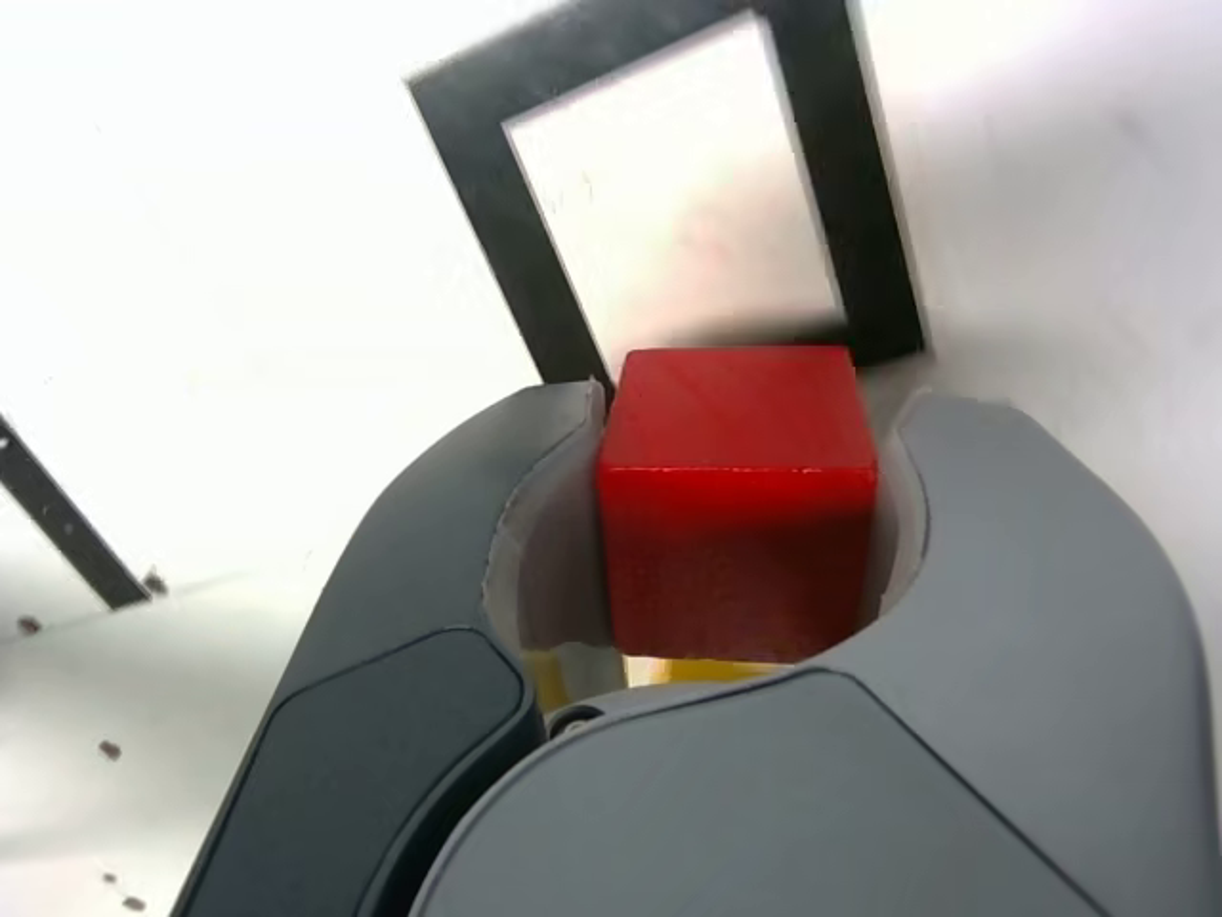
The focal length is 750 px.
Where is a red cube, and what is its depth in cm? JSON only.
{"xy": [728, 543], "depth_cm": 11.4}
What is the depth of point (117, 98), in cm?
18.2
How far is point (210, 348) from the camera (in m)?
0.212
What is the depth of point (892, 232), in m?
0.174
